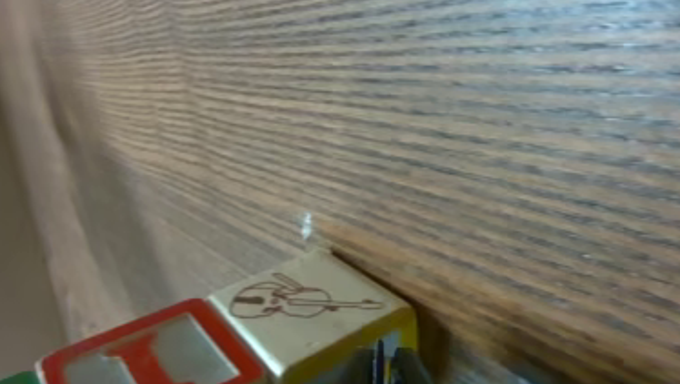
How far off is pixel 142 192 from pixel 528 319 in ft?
0.69

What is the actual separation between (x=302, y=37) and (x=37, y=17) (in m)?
0.31

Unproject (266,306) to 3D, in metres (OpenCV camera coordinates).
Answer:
(-0.014, 0.021, 0.114)

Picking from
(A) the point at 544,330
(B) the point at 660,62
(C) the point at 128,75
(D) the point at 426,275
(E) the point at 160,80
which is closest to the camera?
(B) the point at 660,62

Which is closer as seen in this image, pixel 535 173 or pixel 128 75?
pixel 535 173

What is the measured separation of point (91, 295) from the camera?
0.49m

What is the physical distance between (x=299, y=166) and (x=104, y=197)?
0.767ft

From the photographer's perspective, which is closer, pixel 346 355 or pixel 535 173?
pixel 535 173

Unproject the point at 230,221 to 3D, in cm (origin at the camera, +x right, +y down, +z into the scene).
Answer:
(-3.3, 0.9, 18.3)

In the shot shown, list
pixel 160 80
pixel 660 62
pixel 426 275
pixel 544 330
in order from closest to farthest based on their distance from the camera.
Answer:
1. pixel 660 62
2. pixel 544 330
3. pixel 426 275
4. pixel 160 80

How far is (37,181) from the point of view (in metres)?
0.60

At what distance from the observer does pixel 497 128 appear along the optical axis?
0.272 ft

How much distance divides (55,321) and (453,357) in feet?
2.67

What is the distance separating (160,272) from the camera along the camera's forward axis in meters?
0.27

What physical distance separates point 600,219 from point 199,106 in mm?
134

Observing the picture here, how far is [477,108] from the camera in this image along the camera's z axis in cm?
8.5

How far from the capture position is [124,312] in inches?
15.17

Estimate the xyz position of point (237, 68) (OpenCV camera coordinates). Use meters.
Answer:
(-0.026, -0.031, 0.150)

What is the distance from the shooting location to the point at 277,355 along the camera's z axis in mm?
101

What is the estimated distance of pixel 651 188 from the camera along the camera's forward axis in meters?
0.07

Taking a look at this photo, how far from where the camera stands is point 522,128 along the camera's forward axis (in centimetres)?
7.9

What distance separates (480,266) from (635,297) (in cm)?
2.7

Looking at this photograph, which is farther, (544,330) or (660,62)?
(544,330)
